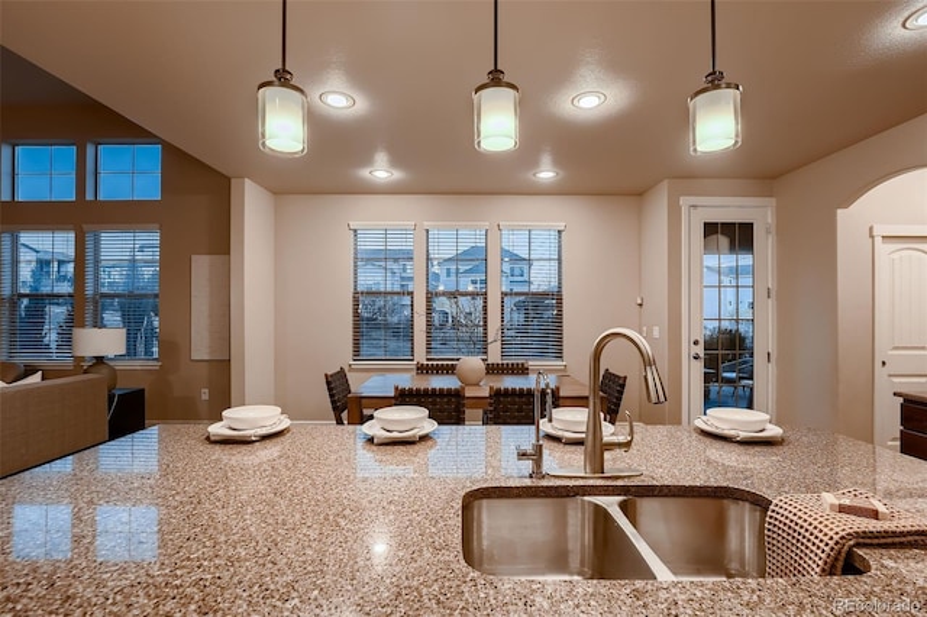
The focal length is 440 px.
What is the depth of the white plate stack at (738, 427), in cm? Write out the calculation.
Opposite edges: (692, 423), (782, 429)
Actual span ≈ 31.2 cm
Apparent span = √((782 − 692)² + (429 − 423)²) = 90 px
Distance from the camera = focal length × actual span / apparent span = 440 × 31.2 / 90 = 152.5 cm
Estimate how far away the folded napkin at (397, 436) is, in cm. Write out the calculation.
Opposite edges: (372, 436), (422, 436)
Actual span ≈ 16.9 cm
Apparent span = 422 − 372 = 50 px
Distance from the camera = focal length × actual span / apparent span = 440 × 16.9 / 50 = 148.7 cm
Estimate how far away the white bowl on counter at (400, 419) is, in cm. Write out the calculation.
Opposite edges: (373, 418), (428, 418)
Actual span ≈ 19.2 cm
Apparent span = 428 − 373 = 55 px
Distance from the camera = focal length × actual span / apparent span = 440 × 19.2 / 55 = 153.6 cm
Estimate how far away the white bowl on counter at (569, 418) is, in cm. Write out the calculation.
Opposite edges: (549, 420), (587, 420)
Actual span ≈ 13.3 cm
Apparent span = 587 − 549 = 38 px
Distance from the camera = focal length × actual span / apparent span = 440 × 13.3 / 38 = 154.0 cm
